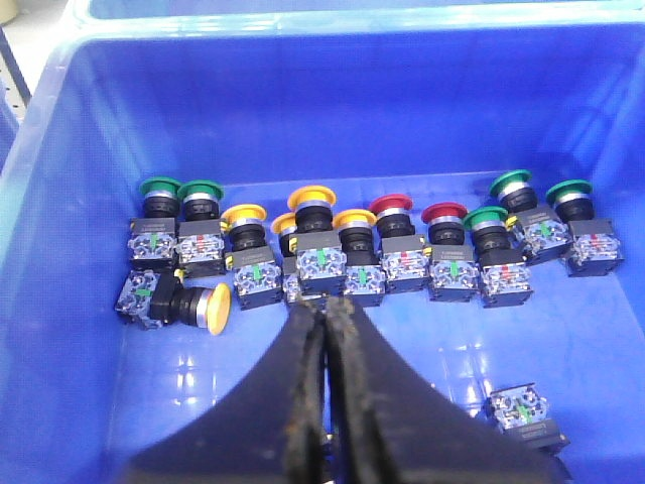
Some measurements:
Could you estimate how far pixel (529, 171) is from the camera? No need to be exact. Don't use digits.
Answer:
Forty-seven centimetres
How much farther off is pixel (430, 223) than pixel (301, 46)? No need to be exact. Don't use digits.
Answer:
Seven centimetres
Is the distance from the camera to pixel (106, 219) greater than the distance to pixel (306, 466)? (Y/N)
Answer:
Y
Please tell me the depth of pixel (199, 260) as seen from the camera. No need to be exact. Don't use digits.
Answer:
Thirty-eight centimetres
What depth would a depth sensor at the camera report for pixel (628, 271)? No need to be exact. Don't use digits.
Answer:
Forty centimetres
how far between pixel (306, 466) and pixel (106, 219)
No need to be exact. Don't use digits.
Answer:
Thirty-three centimetres
